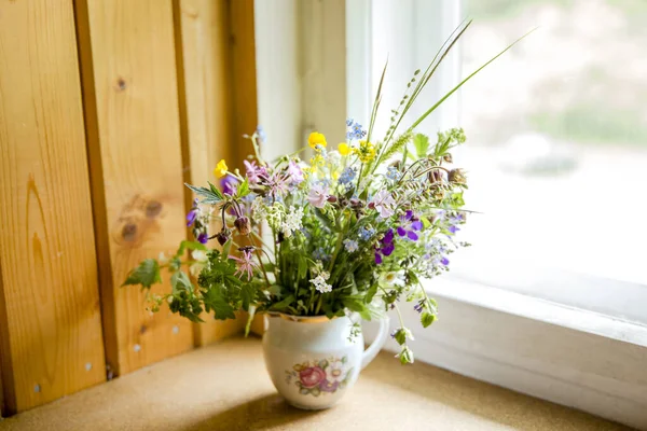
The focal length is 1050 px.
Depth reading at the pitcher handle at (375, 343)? 100.1 cm
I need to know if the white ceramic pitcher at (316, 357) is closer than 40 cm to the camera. no
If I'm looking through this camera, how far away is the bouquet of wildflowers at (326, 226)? 92.9 cm
